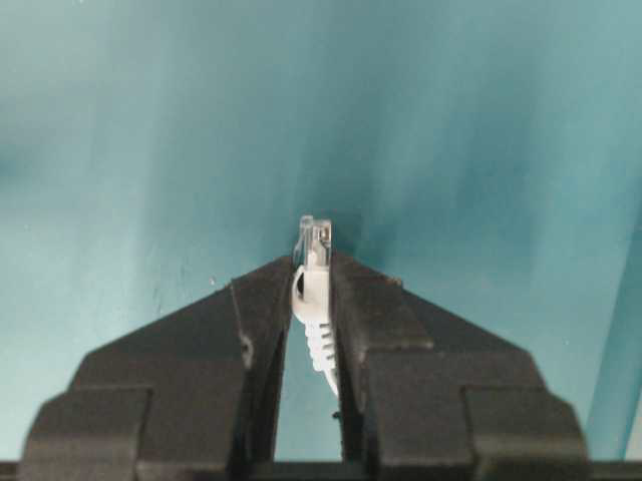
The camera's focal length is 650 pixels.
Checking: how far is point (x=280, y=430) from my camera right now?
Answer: About 0.178 m.
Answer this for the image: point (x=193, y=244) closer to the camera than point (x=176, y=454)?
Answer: No.
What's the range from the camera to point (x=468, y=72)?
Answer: About 0.164 m.
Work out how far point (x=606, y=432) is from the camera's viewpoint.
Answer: About 0.174 m.
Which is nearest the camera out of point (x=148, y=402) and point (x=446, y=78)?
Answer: Point (x=148, y=402).
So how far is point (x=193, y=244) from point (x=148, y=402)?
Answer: About 0.099 m.
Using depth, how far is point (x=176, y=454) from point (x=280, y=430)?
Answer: About 0.112 m.
